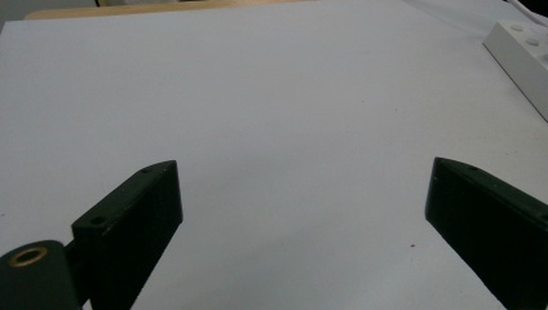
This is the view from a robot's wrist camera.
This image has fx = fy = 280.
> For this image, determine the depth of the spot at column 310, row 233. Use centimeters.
approx. 16.8 cm
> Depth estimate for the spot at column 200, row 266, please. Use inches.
approx. 5.9 in
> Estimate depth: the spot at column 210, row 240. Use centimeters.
approx. 16.0 cm
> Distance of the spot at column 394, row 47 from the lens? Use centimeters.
approx. 35.5 cm
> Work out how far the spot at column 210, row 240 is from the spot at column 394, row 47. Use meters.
approx. 0.331 m
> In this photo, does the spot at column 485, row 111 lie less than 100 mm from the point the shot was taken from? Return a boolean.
false
